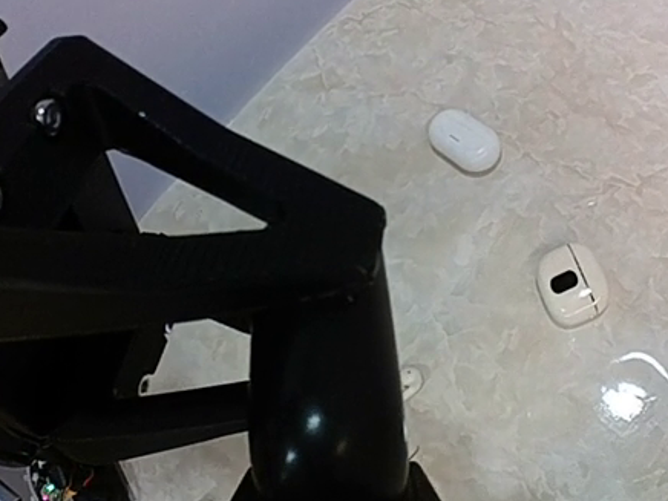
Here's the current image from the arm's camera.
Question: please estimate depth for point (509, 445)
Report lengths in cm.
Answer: 32.2 cm

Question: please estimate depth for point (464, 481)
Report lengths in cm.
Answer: 32.6 cm

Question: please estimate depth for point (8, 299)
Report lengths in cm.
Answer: 6.6 cm

